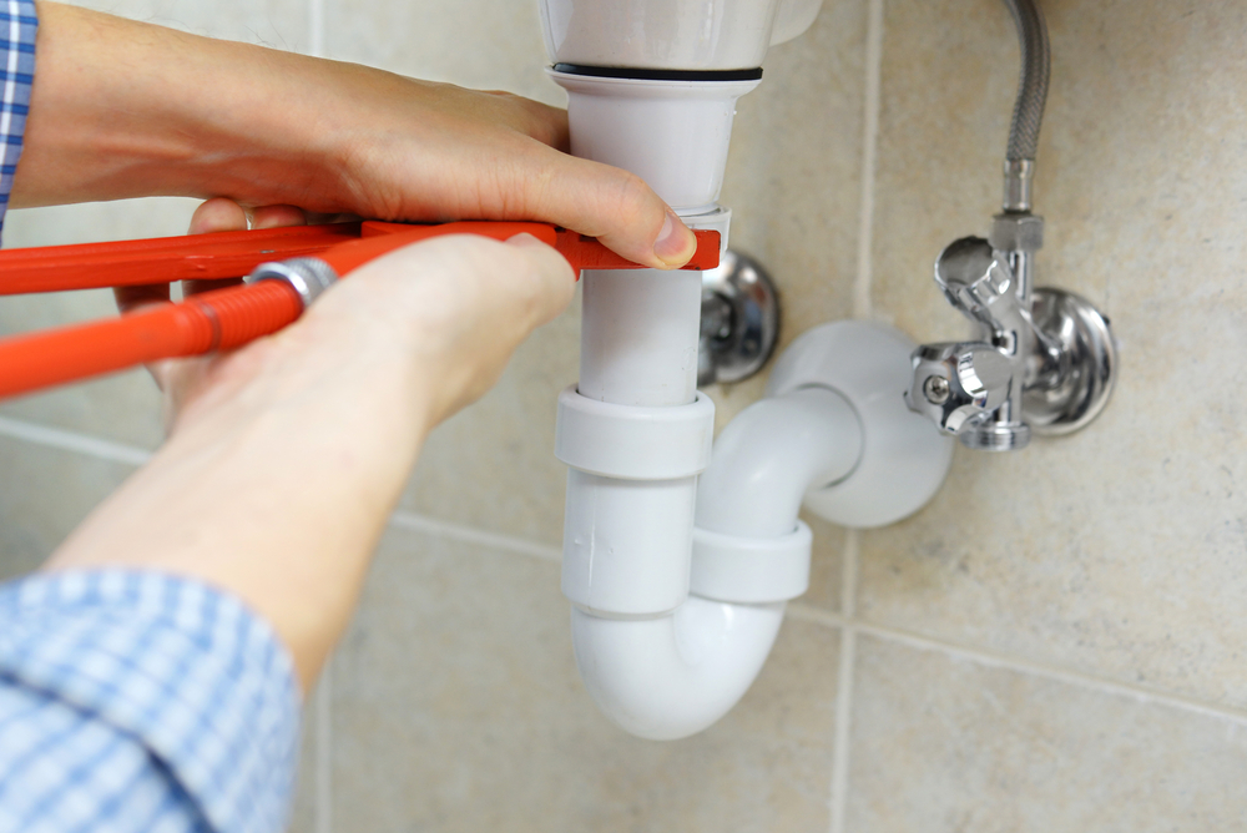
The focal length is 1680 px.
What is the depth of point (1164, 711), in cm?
66.7
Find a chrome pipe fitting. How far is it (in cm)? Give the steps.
Position in the image: (1013, 347)
Opposite edges: (998, 217), (1023, 447)
Size in pixels = √((1023 − 998)² + (447 − 217)²) = 231 px
Actual size ≈ 8.5 cm
Depth = focal length × actual size ÷ size in pixels = 1680 × 8.5 ÷ 231 = 61.8 cm
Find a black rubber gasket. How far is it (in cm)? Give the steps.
Position in the image: (656, 74)
Opposite edges: (554, 69), (761, 76)
Size in pixels = √((761 − 554)² + (76 − 69)²) = 207 px
Actual size ≈ 6.7 cm
Depth = focal length × actual size ÷ size in pixels = 1680 × 6.7 ÷ 207 = 54.4 cm
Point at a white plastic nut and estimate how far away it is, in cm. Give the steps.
Position in the image: (634, 438)
Opposite edges: (555, 433), (712, 442)
Size in pixels = √((712 − 555)² + (442 − 433)²) = 157 px
Actual size ≈ 5.4 cm
Depth = focal length × actual size ÷ size in pixels = 1680 × 5.4 ÷ 157 = 57.8 cm
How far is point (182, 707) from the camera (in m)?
0.383
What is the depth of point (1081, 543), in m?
0.673
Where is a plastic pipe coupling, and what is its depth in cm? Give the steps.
Position in the image: (630, 501)
Opposite edges: (622, 614), (637, 407)
Size in pixels = √((637 − 622)² + (614 − 407)²) = 208 px
Actual size ≈ 7.3 cm
Depth = focal length × actual size ÷ size in pixels = 1680 × 7.3 ÷ 208 = 59.0 cm
